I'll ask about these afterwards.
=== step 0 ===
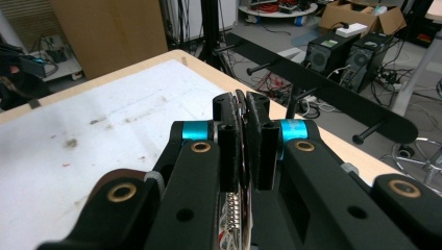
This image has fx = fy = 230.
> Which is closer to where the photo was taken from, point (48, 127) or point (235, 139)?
point (235, 139)
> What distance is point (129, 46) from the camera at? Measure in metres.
1.88 meters
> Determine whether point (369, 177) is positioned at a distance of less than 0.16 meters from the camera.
no
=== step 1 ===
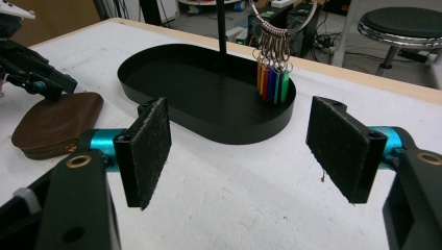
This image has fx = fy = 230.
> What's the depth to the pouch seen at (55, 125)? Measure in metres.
0.28 meters
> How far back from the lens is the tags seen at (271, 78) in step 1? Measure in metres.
0.29 meters
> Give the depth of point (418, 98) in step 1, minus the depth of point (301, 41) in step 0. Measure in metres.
-1.93 meters
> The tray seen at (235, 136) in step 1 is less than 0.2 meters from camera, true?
no
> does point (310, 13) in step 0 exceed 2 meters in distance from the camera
yes
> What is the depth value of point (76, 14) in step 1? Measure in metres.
1.69 meters
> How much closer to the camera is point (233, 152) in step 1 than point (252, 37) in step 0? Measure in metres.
2.13 meters
